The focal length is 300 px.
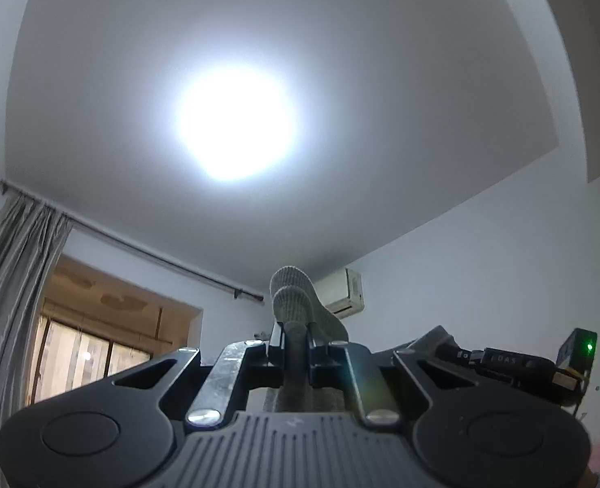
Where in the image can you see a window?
(97, 346)

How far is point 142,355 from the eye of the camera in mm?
3292

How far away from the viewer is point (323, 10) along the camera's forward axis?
3.003ft

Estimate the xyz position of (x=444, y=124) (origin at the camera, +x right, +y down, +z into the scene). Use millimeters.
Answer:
(717, -599, 1305)

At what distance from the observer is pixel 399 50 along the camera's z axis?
1.036m

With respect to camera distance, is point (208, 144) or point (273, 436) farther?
point (208, 144)

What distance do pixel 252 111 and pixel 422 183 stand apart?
1.000 metres

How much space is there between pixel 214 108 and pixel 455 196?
1.434 metres

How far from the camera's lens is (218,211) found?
1802mm

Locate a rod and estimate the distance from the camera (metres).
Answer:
[137, 248], 2.061 metres

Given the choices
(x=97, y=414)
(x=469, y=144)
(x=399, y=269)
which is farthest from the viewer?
(x=399, y=269)

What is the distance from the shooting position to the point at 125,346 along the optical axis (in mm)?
3168

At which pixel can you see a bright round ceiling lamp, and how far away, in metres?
(235,122), 1.321 metres

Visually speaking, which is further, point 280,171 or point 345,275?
point 345,275

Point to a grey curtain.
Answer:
(11, 284)

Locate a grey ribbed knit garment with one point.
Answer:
(292, 293)

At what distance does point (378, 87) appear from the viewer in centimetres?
118.6

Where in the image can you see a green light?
(590, 347)

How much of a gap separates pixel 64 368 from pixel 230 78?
3.491m

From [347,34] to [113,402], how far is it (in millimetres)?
1307

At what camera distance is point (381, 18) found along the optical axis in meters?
0.929

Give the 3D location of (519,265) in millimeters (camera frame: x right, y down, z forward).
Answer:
(1147, 95, 1283)

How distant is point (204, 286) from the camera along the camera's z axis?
240.3 centimetres
